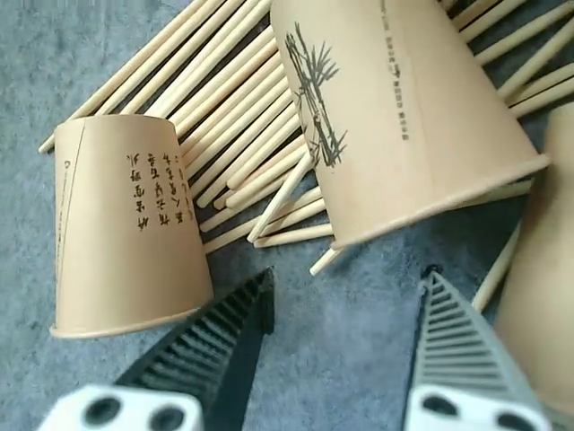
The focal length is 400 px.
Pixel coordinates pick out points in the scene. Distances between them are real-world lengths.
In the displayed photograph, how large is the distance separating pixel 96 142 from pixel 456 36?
0.137 metres

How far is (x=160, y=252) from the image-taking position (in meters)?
0.169

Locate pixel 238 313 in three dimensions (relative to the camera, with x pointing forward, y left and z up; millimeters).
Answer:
(108, 13, -26)

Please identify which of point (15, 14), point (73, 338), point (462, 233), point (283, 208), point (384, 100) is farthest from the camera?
point (15, 14)

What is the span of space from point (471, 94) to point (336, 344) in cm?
13.4

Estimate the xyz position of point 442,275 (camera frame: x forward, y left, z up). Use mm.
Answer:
(182, -70, -27)

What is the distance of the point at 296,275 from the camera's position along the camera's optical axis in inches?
8.05

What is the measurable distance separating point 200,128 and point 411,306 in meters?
0.136

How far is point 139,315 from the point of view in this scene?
16.1cm

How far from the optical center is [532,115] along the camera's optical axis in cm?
16.7

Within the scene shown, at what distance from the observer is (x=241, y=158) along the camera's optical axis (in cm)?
20.1

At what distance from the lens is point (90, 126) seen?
0.537 ft

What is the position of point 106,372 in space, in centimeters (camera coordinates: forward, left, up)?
(24.9, 11.0, -9.6)

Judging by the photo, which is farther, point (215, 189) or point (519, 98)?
point (215, 189)

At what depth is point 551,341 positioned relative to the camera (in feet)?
0.391

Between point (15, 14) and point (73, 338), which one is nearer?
point (73, 338)

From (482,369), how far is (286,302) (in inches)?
5.04

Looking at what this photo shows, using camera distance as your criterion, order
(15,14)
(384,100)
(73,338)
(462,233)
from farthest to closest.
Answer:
(15,14) > (462,233) > (73,338) > (384,100)

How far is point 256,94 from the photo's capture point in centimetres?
19.8

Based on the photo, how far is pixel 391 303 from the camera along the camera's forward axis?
19.1 centimetres

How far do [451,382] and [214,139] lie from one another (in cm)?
16.1

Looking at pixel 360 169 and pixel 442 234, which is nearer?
pixel 360 169

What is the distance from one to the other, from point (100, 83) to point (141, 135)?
0.268 feet
